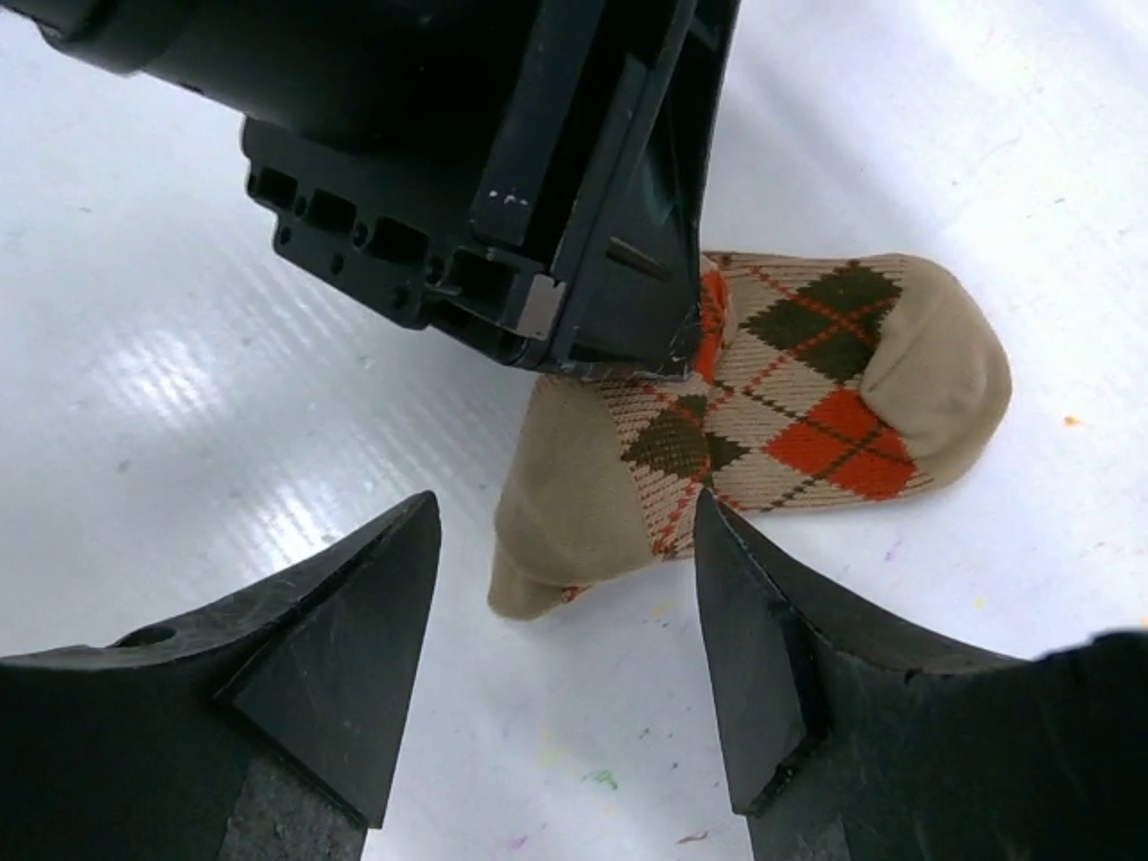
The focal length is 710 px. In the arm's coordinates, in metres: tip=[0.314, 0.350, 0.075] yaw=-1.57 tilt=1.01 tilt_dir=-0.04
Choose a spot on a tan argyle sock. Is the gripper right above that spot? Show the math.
Tan argyle sock: at (851, 384)
Where the gripper would land: (562, 515)
Offset right in the picture ≈ 0.085 m
Offset up in the picture ≈ 0.039 m
Picture right, in the arm's axes = (cos(yaw), sin(yaw)) = (cos(-1.57), sin(-1.57)) = (0.001, -1.000)
Picture up, in the arm's axes = (-sin(yaw), cos(yaw)) = (1.000, 0.001)
Move = offset right · picture right + offset up · picture up = 0.085 · (0.001, -1.000) + 0.039 · (1.000, 0.001) = (0.039, -0.085) m
Goal = tip + move = (0.314, 0.350) + (0.039, -0.085) = (0.353, 0.265) m
Length of the move = √(0.039² + (-0.085)²) = 0.094 m
Lined up (within 0.02 m)? 0.094 ≥ 0.02, so no
